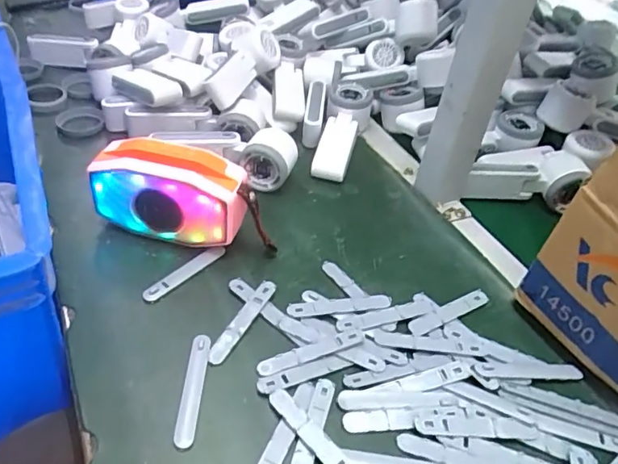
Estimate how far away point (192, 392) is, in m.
0.404
